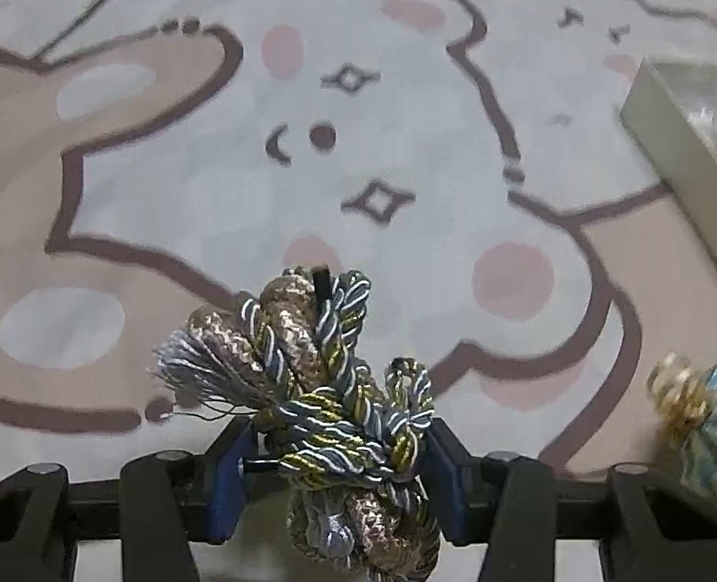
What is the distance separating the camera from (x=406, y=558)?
134 mm

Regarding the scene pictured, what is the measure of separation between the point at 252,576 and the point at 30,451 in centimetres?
10.3

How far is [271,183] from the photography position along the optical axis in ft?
0.97

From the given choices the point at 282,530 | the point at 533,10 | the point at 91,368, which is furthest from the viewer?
the point at 533,10

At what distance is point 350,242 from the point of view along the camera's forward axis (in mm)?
279

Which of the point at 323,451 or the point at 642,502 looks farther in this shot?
the point at 323,451

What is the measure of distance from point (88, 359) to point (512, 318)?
0.621 ft

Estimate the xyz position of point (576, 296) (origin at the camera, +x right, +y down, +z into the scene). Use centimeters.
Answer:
(10.7, 0.2, 27.6)

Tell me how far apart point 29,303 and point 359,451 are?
192 millimetres

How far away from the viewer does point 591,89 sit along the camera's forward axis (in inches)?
14.83

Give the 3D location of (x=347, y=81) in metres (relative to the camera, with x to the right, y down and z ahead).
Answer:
(-0.006, -0.128, 0.344)

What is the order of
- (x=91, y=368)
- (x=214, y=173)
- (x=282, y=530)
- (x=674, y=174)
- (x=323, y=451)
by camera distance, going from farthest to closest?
(x=674, y=174)
(x=214, y=173)
(x=91, y=368)
(x=282, y=530)
(x=323, y=451)

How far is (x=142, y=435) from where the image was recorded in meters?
0.22

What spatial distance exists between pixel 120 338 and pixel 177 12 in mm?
250

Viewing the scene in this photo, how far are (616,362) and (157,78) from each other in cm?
30.6

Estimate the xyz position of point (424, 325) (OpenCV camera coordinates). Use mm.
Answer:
(29, 15, 258)

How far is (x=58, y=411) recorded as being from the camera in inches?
8.53

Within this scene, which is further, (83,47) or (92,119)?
(83,47)

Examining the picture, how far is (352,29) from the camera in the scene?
0.37 metres

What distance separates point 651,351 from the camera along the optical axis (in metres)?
0.26

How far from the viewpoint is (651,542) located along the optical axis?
7.1cm

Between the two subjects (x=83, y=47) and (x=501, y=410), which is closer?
(x=501, y=410)

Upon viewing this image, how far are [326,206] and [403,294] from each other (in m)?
0.06
